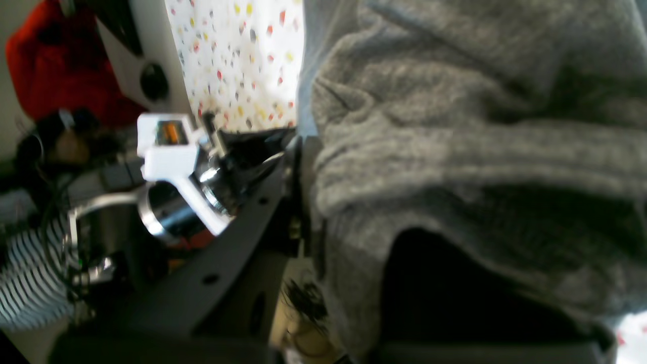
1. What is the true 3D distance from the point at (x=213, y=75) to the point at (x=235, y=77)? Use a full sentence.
The point at (x=235, y=77) lies at a distance from the point at (x=213, y=75) of about 2.6 inches.
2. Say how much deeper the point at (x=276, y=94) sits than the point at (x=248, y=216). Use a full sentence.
Taking the point at (x=248, y=216) as the reference, the point at (x=276, y=94) is farther away by 8.3 inches.
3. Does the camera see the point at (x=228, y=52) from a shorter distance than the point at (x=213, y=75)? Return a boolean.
True
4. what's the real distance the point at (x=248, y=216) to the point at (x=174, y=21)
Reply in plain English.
Straight-line distance, the point at (x=248, y=216) to the point at (x=174, y=21): 17.9 inches.
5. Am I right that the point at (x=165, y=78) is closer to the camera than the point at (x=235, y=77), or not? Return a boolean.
False
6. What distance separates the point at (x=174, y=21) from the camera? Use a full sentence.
From the viewpoint of this photo, the point at (x=174, y=21) is 16.0 inches away.
